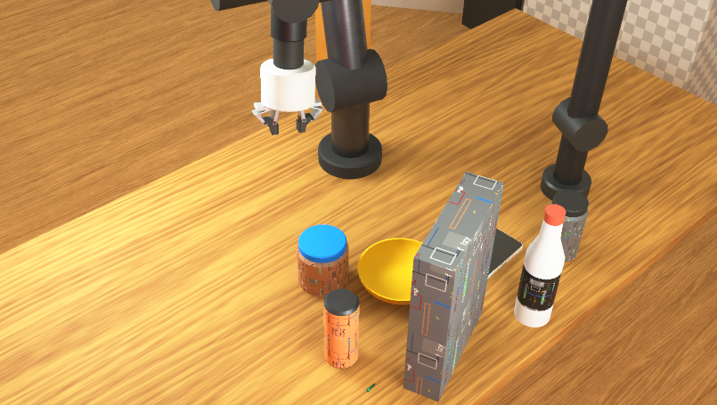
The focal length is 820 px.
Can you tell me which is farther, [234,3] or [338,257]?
[234,3]

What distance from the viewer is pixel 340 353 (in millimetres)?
1255

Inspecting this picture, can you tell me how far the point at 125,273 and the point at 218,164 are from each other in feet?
1.080

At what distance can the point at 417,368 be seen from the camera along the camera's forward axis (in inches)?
47.77

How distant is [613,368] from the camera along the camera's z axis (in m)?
2.351

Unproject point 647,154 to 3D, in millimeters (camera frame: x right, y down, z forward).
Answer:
(597, -99, 1700)

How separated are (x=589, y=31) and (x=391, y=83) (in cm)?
60.3

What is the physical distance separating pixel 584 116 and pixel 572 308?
343 mm

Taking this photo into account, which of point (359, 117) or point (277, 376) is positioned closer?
point (277, 376)

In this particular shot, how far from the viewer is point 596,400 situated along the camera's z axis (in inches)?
89.23

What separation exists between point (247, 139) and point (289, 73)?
1.713 feet

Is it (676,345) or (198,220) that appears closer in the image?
(198,220)

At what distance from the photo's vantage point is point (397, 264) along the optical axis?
1.449m

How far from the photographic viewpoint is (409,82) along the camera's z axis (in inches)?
74.44

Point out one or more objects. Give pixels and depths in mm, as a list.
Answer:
- bottle [541, 271]: 1266 mm
- can [341, 328]: 1215 mm
- jar [322, 260]: 1334 mm
- bowl [389, 269]: 1441 mm

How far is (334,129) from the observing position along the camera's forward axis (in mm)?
1596

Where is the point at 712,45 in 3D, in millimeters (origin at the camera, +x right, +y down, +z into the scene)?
(976, -432, 2271)

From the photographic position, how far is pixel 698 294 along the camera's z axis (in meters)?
2.567
